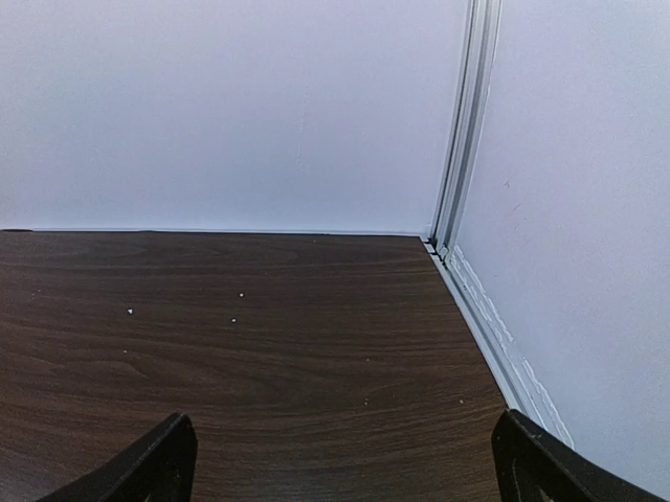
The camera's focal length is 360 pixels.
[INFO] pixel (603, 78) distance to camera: 20.3 cm
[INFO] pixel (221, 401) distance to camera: 23.3 cm
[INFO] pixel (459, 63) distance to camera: 39.3 cm
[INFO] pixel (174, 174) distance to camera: 42.4 cm
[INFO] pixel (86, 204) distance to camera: 42.3 cm
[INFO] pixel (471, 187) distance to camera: 44.3 cm
